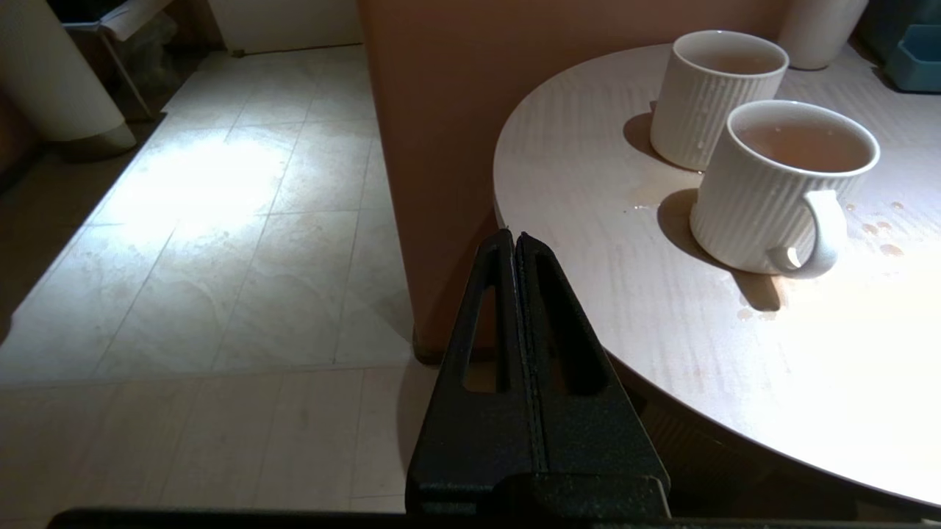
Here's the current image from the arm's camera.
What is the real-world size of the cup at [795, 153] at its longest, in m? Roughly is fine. 0.12 m
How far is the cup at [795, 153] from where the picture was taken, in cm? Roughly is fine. 35 cm
